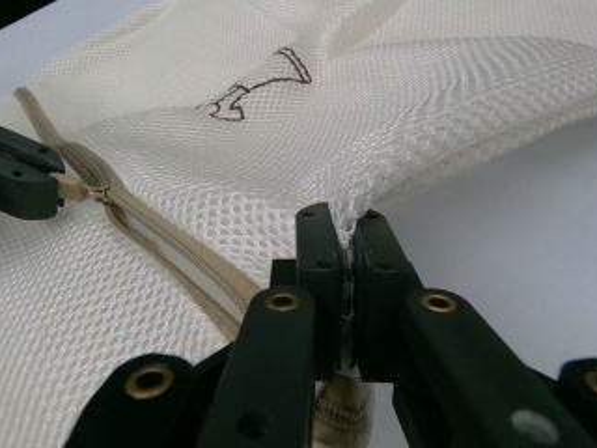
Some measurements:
**Question:** Of the spot at pixel (291,213) and the spot at pixel (375,114), which one is farther from the camera?
A: the spot at pixel (291,213)
B: the spot at pixel (375,114)
**Answer:** B: the spot at pixel (375,114)

**Question:** Between the spot at pixel (258,275) and the spot at pixel (60,295), which is nearer the lens?
A: the spot at pixel (60,295)
B: the spot at pixel (258,275)
**Answer:** B: the spot at pixel (258,275)

**Question:** How far away does the spot at pixel (506,336) sit from the point where this was shot?
A: 0.24 m
B: 0.15 m
**Answer:** B: 0.15 m

